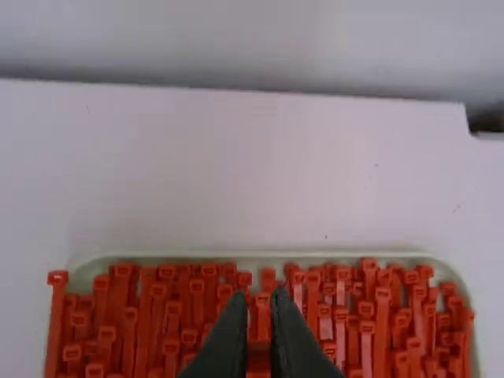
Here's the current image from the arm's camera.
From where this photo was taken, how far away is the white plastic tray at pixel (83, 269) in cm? approximately 18.2 cm
